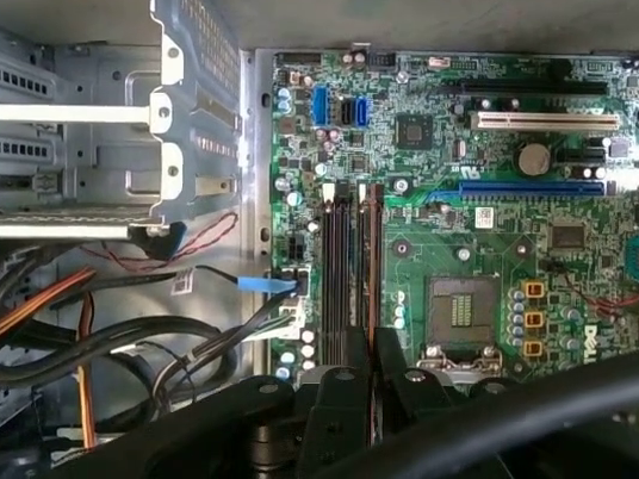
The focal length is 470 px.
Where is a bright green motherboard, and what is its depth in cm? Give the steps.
Pixel: (500, 157)
Edges: (273, 210), (633, 222)
Size in pixels = sqrt((633 - 273)^2 + (222 - 210)^2) = 360 px
Actual size: about 22.9 cm
Distance from the camera = focal length * actual size / size in pixels = 470 * 22.9 / 360 = 29.9 cm
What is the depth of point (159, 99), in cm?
14.4
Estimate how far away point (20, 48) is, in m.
0.260
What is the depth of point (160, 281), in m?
0.298
